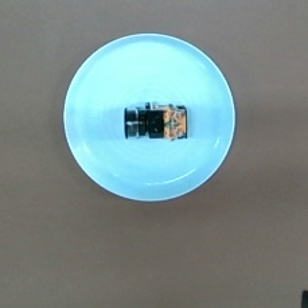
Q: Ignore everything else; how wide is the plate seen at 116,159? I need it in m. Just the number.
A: 0.186
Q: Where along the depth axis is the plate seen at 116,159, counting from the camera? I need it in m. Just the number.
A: 0.591
